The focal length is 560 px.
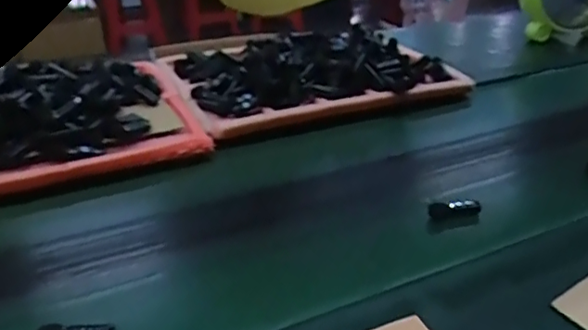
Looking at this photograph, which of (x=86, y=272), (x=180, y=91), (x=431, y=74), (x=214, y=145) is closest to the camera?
(x=86, y=272)

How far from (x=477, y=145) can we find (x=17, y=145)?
62.8 cm

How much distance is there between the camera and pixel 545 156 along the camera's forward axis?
962 millimetres

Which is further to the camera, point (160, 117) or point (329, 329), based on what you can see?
point (160, 117)

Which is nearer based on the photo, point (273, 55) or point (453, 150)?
point (453, 150)

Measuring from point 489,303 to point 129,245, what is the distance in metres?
0.392

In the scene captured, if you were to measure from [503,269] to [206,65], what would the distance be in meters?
0.640

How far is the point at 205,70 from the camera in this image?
101.3 centimetres

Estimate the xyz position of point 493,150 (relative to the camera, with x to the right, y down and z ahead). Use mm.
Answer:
(290, -21, 819)

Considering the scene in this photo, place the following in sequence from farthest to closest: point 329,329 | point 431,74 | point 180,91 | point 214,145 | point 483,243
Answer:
point 431,74 → point 180,91 → point 214,145 → point 483,243 → point 329,329

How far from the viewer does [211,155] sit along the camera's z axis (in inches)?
31.44

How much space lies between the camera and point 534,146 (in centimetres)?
94.2

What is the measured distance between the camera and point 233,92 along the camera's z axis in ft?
2.966

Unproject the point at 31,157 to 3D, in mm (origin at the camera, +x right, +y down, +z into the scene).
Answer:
(-345, -10, 739)

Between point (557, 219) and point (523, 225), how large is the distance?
7.6cm

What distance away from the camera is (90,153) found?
0.738 m

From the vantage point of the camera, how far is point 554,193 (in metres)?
1.014

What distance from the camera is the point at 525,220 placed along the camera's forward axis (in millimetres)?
1123

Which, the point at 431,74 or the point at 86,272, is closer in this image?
the point at 86,272

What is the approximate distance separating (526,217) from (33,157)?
89.0 cm

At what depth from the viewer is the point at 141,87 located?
87.7 cm

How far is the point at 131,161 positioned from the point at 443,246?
43.1 centimetres

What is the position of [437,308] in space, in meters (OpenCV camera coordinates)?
(0.138, 0.138, 0.544)
